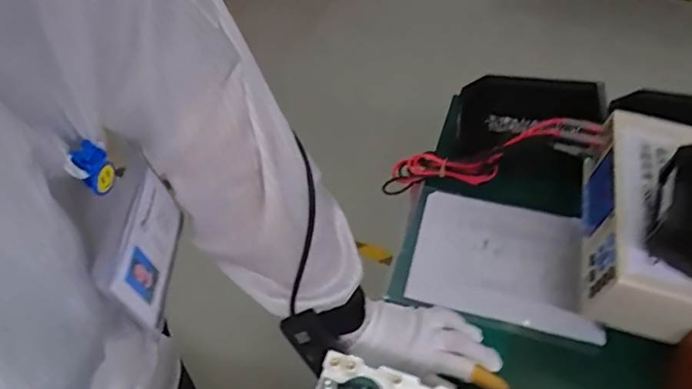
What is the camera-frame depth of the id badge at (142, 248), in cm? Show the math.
Opposite edges: (150, 169), (126, 307)
Actual size across the line of sight ~ 8.9 cm
Apparent size = sqrt((150 - 126)**2 + (307 - 169)**2) = 140 px
Focal length ~ 550 px
Distance = focal length * actual size / apparent size = 550 * 8.9 / 140 = 35.0 cm
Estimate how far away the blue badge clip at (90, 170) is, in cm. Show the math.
Opposite edges: (70, 151), (113, 184)
Actual size across the line of sight ~ 2.9 cm
Apparent size = sqrt((113 - 70)**2 + (184 - 151)**2) = 54 px
Distance = focal length * actual size / apparent size = 550 * 2.9 / 54 = 29.5 cm
